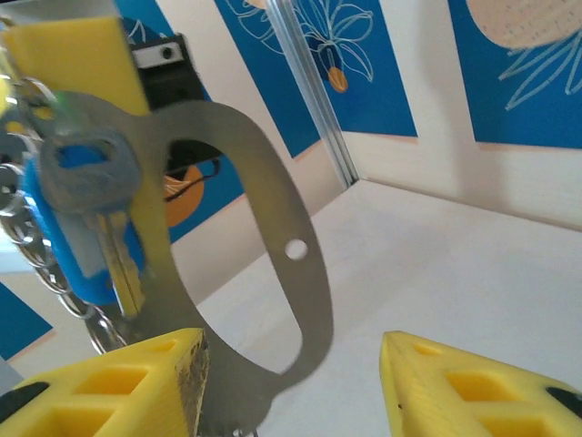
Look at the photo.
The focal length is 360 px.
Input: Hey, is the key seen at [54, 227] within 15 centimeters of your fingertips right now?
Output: Yes.
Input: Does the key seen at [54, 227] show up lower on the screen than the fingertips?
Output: No.
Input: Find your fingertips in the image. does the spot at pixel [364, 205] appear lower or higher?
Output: Higher.
